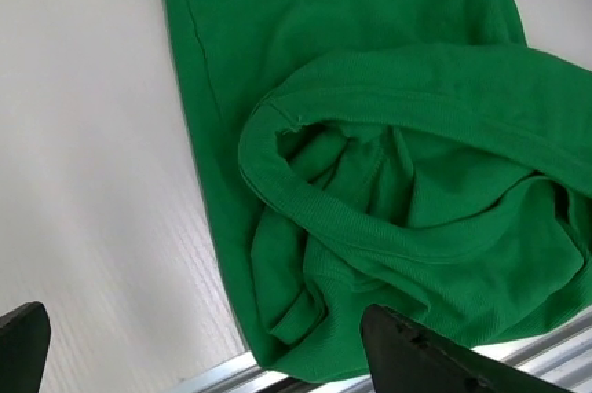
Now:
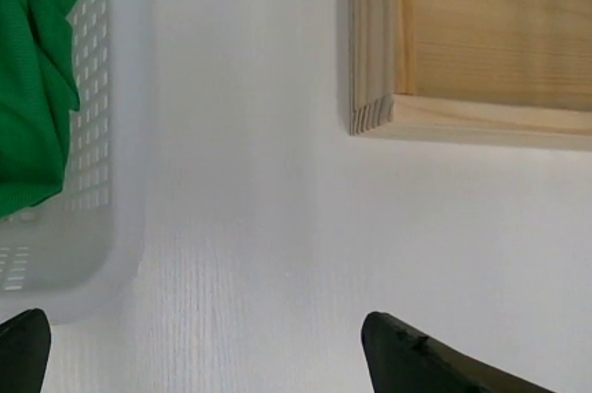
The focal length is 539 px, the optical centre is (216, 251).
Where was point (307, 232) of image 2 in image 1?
[87, 74]
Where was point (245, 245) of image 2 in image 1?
[21, 112]
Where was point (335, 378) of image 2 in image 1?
[181, 216]
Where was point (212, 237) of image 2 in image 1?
out of view
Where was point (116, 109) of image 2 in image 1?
out of view
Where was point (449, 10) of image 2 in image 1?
out of view
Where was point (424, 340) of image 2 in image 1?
on the gripper
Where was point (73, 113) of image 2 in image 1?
out of view
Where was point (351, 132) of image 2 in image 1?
out of view
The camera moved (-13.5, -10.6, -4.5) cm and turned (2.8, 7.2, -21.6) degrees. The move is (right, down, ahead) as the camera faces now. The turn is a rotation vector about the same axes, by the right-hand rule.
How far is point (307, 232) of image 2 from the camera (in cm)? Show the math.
In image 1: (87, 74)
Lens distortion: small
Without the rotation = (87, 74) rotated by (-2.8, -7.2, 21.6) degrees = (89, 49)
Disparity in x = 89 - 307 = -218 px
Pixels from centre = 89 - 216 = -127 px
Depth = (focal length * move right - pixels from centre * move ahead) / disparity = (539 * (-13.5) - (-127) * (-4.5)) / (-218) = (-7276.5 - 571.5) / (-218) = -7848 / (-218) = 36.0 cm
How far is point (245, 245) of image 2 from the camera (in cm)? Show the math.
In image 1: (21, 112)
Lens distortion: small
Without the rotation = (21, 112) rotated by (-2.8, -7.2, 21.6) degrees = (9, 57)
Disparity in x = 9 - 245 = -236 px
Pixels from centre = 9 - 216 = -207 px
Depth = (focal length * move right - pixels from centre * move ahead) / disparity = (539 * (-13.5) - (-207) * (-4.5)) / (-236) = (-7276.5 - 931.5) / (-236) = -8208 / (-236) = 34.8 cm
